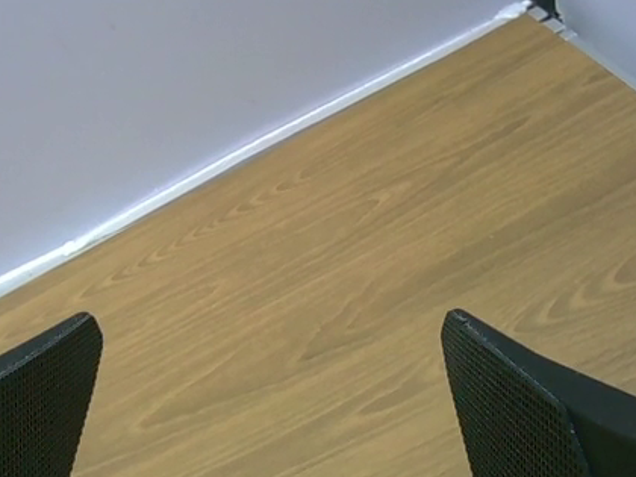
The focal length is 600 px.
Camera distance of the surface at column 548, row 330?
Options: 29 inches | 3 inches | 7 inches | 14 inches
14 inches
How far from the camera would you say the surface at column 162, row 347 is?
Options: 4 inches | 19 inches | 39 inches | 9 inches
19 inches
Find which of the surface at column 362, row 312 and the surface at column 562, row 34 lies farther from the camera.
Options: the surface at column 362, row 312 | the surface at column 562, row 34
the surface at column 562, row 34
Where along the depth axis is the surface at column 194, row 215, counting from the camera?
Options: 22 inches | 43 inches | 12 inches | 83 inches
22 inches
For this image, determine the depth of the surface at column 411, row 467.
Options: 9 inches | 13 inches
13 inches
